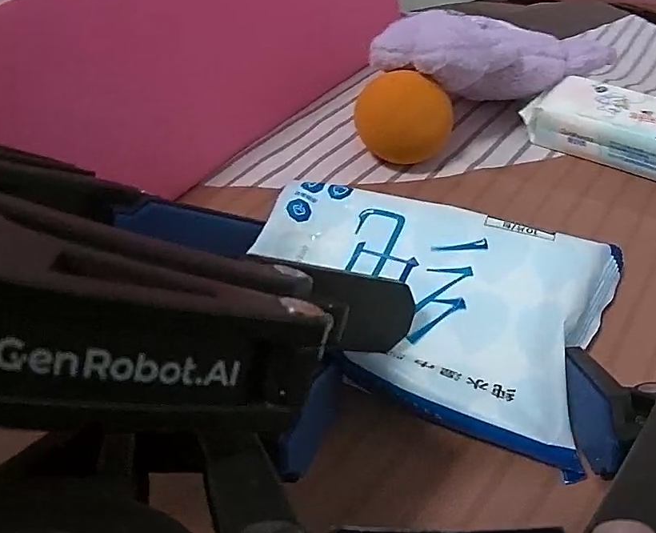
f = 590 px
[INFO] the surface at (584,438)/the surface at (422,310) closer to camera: surface at (584,438)
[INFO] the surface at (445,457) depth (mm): 148
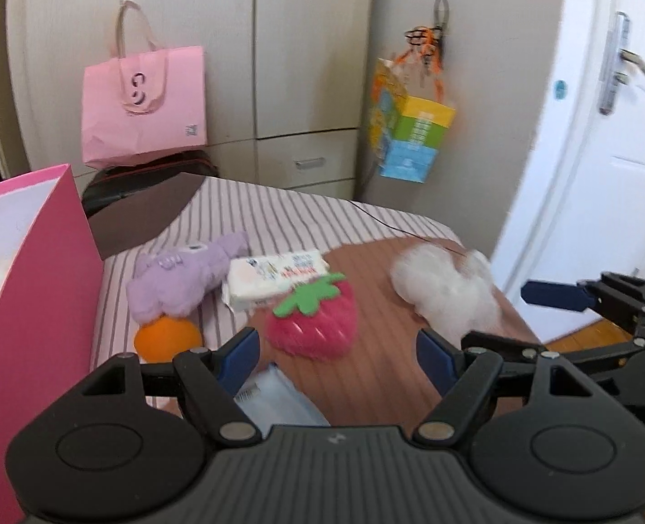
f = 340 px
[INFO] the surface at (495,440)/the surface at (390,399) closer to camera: surface at (495,440)
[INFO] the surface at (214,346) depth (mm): 231
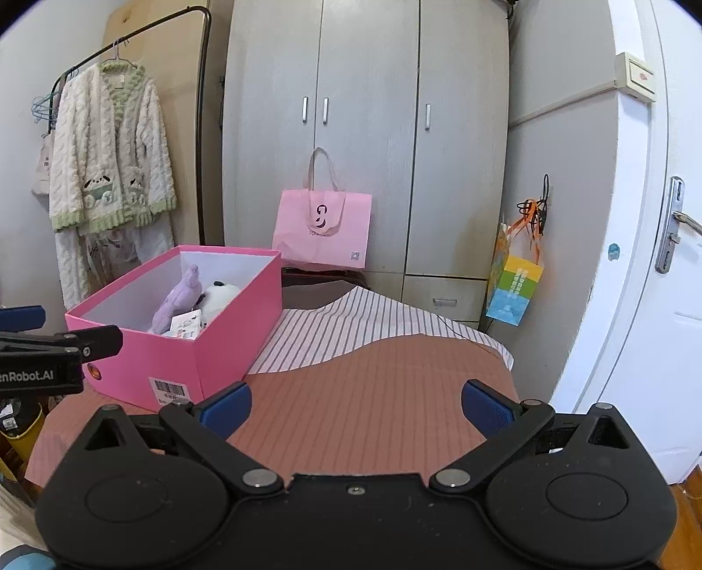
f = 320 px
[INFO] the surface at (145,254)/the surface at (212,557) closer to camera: surface at (212,557)
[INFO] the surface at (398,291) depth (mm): 1273
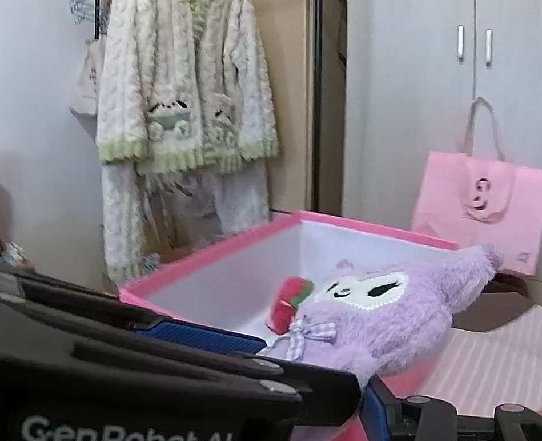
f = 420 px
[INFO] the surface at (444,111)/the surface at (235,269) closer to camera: surface at (235,269)
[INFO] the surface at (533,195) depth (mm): 856
